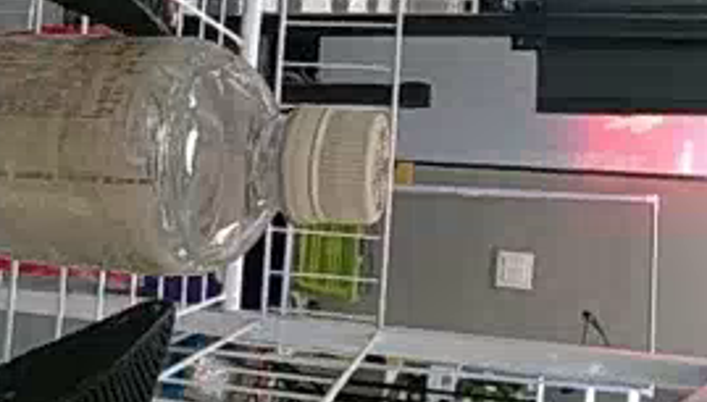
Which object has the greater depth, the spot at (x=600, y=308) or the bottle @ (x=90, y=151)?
The spot at (x=600, y=308), by depth.

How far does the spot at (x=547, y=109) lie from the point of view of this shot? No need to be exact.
That's 131 cm.

